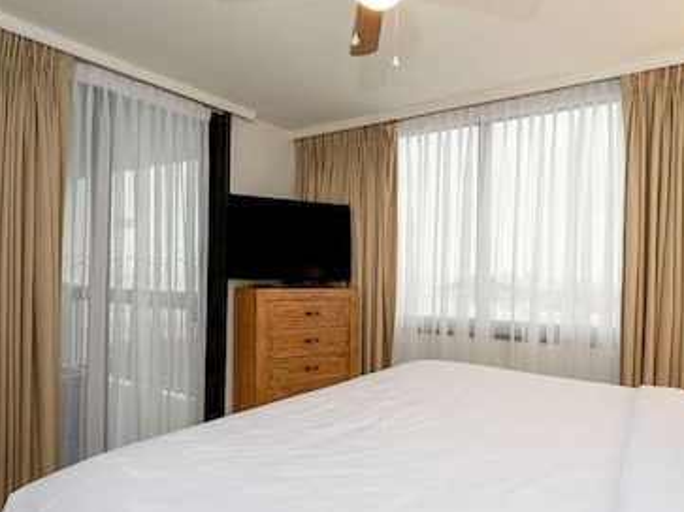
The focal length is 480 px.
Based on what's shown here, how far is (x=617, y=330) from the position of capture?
2.64 metres

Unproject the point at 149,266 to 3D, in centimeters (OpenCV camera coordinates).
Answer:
(-116, 7, 305)

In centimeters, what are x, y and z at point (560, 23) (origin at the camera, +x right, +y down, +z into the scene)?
(105, -110, 226)

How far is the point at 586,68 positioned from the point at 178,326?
295cm

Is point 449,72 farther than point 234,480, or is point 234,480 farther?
point 449,72

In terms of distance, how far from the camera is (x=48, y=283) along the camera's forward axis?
2534mm

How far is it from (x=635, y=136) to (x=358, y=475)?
2490 millimetres

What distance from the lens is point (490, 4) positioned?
2138 millimetres

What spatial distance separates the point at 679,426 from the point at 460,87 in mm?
2382

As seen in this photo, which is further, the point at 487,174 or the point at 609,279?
the point at 487,174

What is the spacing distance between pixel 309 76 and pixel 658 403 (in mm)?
2515

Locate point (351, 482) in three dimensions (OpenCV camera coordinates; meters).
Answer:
(0.03, 0.52, 1.08)

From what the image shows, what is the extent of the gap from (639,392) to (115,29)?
9.49ft

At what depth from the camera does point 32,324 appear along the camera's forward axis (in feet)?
8.23

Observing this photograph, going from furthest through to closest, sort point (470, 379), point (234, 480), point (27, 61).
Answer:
point (27, 61) → point (470, 379) → point (234, 480)

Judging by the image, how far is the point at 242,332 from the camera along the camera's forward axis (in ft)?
11.1

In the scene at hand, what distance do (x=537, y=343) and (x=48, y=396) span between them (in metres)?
2.72

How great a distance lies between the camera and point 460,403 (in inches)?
68.4

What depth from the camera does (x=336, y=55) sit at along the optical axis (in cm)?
271

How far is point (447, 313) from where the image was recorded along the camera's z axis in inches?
129

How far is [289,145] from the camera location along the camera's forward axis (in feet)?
13.7

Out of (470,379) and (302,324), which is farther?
(302,324)

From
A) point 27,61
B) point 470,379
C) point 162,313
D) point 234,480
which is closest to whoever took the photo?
point 234,480
